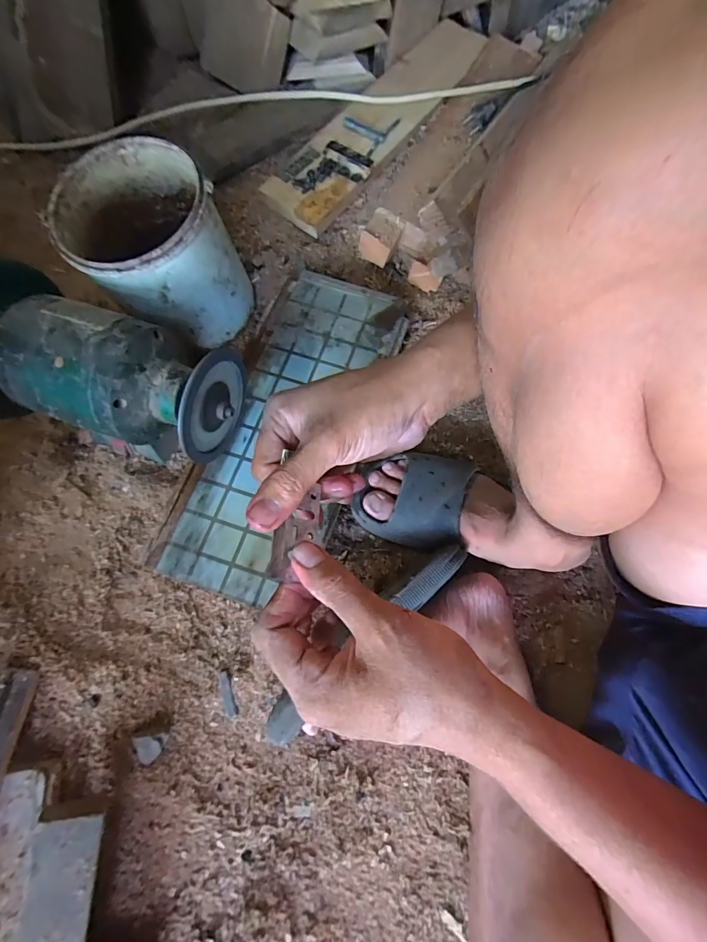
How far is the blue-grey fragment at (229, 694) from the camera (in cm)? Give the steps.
Edges: (222, 670), (232, 718)
Actual span: about 5.4 cm
Apparent span = sqrt((232 - 222)^2 + (718 - 670)^2) = 49 px
Focal length: about 410 px
Depth = focal length * actual span / apparent span = 410 * 5.4 / 49 = 45.2 cm
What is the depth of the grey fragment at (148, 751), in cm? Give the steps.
Edges: (131, 740), (167, 740)
Actual span: about 3.7 cm
Apparent span = 167 - 131 = 36 px
Depth = focal length * actual span / apparent span = 410 * 3.7 / 36 = 42.1 cm
